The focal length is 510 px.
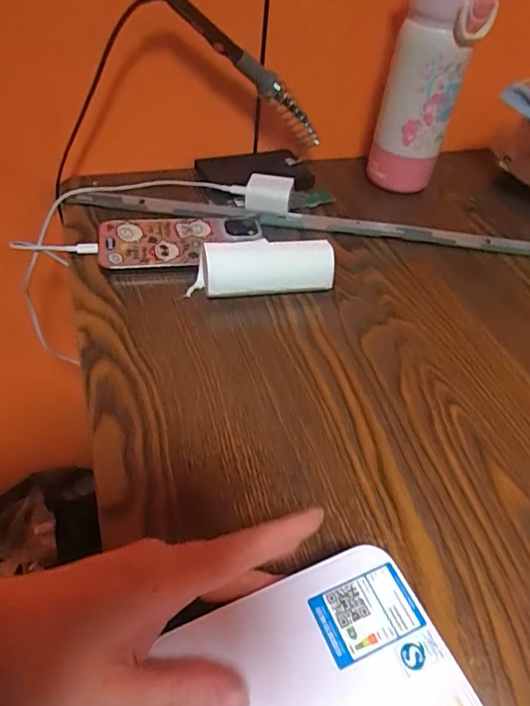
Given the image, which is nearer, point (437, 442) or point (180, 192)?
point (437, 442)

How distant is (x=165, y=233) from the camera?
445 millimetres

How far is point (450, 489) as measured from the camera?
31.2cm

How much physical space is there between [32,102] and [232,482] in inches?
10.81

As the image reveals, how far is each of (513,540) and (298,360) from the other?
0.175 metres

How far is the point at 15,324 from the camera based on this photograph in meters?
0.759

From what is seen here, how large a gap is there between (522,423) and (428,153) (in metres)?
0.293

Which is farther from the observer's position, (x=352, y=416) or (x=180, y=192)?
(x=180, y=192)

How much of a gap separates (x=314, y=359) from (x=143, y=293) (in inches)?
6.08

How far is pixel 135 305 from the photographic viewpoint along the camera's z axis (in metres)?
0.414

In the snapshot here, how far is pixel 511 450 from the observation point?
338 mm

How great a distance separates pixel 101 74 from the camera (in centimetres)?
37.6

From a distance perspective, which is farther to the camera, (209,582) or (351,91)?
(351,91)

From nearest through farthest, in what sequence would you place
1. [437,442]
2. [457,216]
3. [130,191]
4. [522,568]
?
1. [522,568]
2. [437,442]
3. [130,191]
4. [457,216]

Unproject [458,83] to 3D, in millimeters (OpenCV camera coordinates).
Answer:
(174, -242, 462)

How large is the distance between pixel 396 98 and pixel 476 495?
0.369m

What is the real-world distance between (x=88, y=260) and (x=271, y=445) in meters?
0.237

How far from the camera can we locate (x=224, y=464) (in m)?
0.311

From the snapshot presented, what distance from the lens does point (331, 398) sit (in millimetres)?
352

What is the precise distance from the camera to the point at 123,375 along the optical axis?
13.97 inches

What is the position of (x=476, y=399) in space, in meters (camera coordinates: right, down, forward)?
(0.150, 0.033, 0.364)

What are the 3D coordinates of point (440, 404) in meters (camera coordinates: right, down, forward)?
(0.122, 0.036, 0.357)

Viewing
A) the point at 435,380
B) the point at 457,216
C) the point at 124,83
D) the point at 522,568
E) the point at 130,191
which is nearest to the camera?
the point at 522,568
